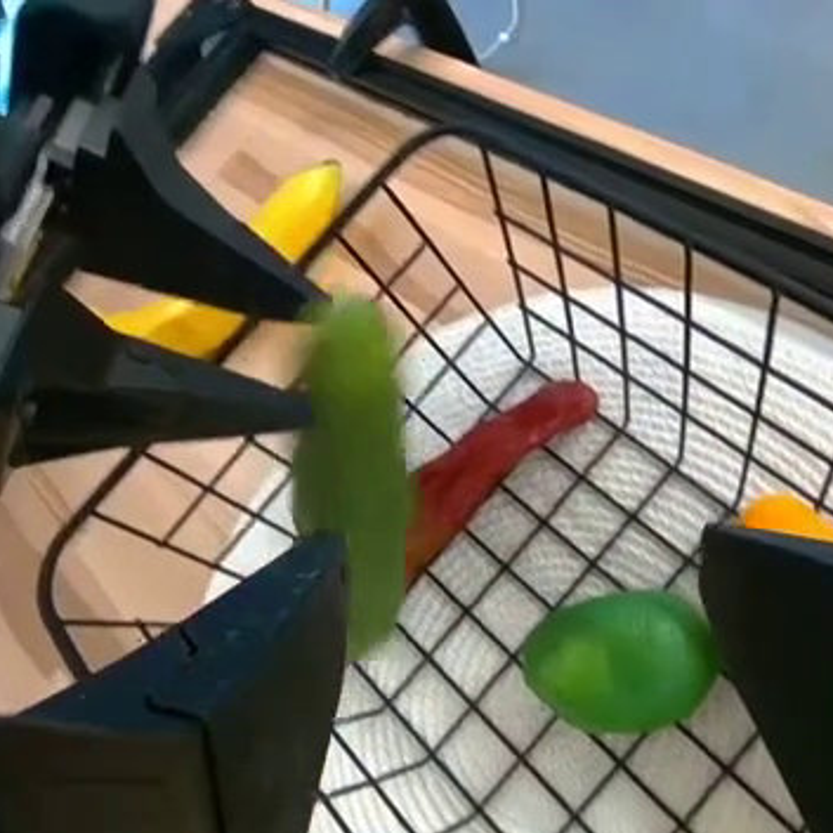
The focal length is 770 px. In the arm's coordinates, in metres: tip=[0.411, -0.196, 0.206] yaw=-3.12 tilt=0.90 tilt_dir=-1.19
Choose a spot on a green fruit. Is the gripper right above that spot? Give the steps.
Green fruit: pixel (619, 652)
Spot straight below the gripper: (703, 701)
Error right in the image ≈ -0.023 m
Error up in the image ≈ 0.015 m
Image right, in the arm's axes = (cos(yaw), sin(yaw)) = (cos(-3.12), sin(-3.12)) = (-1.000, -0.022)
Image up, in the arm's axes = (-sin(yaw), cos(yaw)) = (0.022, -1.000)
Move = error right * image right + error up * image up = -0.023 * (-1.000, -0.022) + 0.015 * (0.022, -1.000) = (0.023, -0.014) m
Goal = tip + move = (0.411, -0.196) + (0.023, -0.014) = (0.434, -0.210) m
Length of the move = sqrt(0.023^2 + (-0.014)^2) = 0.027 m
Lined up (within 0.02 m)? 0.027 >= 0.02, so no
